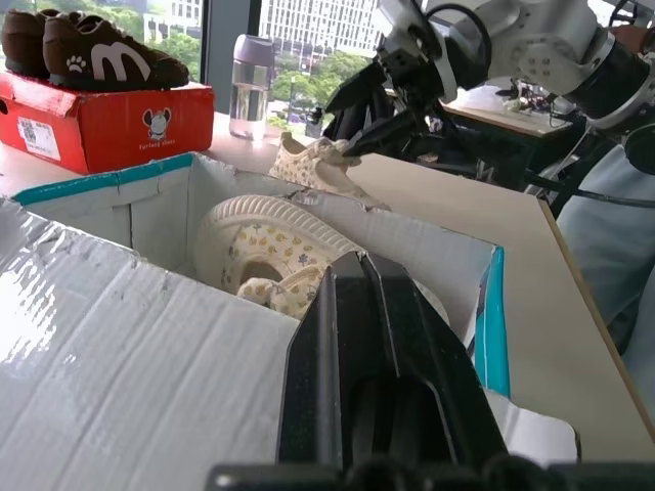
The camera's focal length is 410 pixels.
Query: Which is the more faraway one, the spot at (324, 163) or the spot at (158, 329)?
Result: spot at (324, 163)
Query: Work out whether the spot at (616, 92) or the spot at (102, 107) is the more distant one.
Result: spot at (102, 107)
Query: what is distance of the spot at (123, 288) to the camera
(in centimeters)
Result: 15.3
